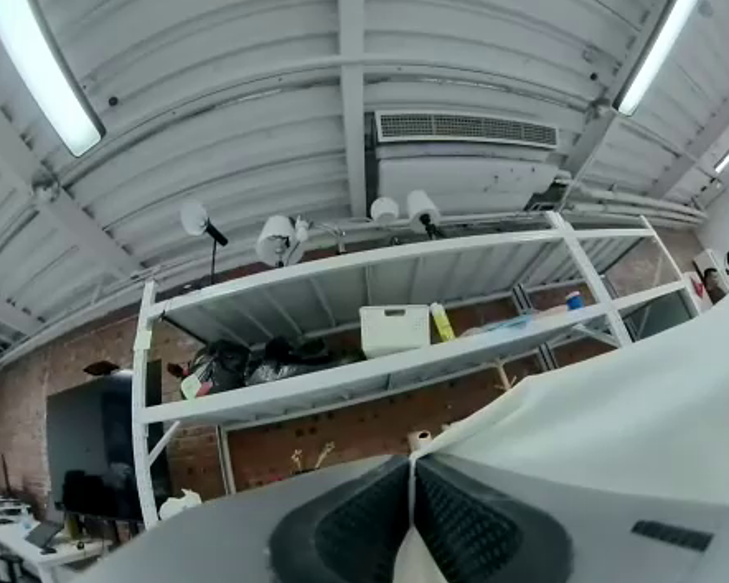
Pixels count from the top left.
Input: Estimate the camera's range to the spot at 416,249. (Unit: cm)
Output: 95.2 cm
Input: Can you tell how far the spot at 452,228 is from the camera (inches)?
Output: 73.1 in
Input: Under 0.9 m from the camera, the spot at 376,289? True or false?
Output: false
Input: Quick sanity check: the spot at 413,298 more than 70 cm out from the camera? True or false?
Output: true
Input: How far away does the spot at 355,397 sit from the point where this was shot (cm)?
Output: 124.3 cm
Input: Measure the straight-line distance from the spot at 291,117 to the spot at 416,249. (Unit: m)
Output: 1.141 m
